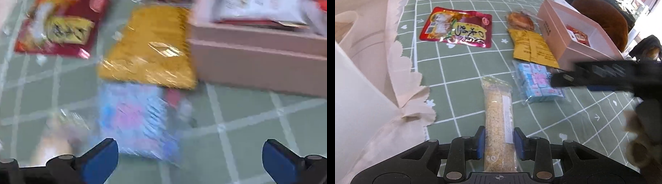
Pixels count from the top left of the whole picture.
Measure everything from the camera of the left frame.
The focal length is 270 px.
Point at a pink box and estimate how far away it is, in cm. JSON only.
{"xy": [311, 66], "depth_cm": 17.9}
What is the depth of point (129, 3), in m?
0.303
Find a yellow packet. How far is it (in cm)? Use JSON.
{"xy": [149, 48], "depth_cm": 22.9}
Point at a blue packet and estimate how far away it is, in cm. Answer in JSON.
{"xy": [139, 120], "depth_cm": 20.4}
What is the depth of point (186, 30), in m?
0.239
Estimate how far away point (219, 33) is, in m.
0.181
